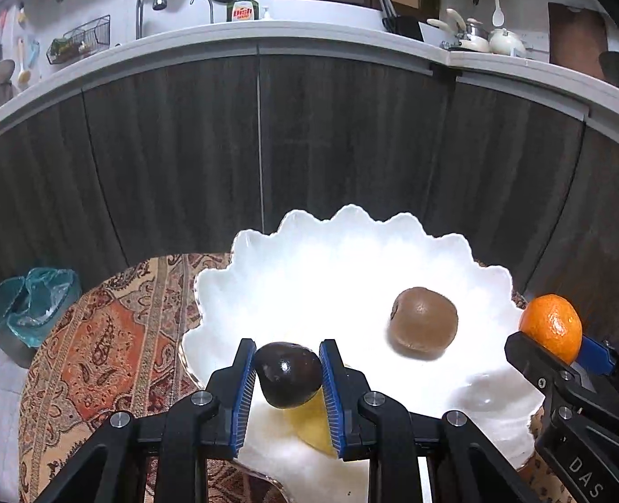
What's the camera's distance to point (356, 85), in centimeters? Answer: 51.9cm from the camera.
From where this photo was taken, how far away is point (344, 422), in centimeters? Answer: Point (344, 422) sits about 6.6cm away.
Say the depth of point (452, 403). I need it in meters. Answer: That's 0.179m.
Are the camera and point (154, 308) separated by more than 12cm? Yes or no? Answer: Yes.
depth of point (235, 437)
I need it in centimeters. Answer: Roughly 5.9cm.
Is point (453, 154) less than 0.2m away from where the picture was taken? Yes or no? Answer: No.
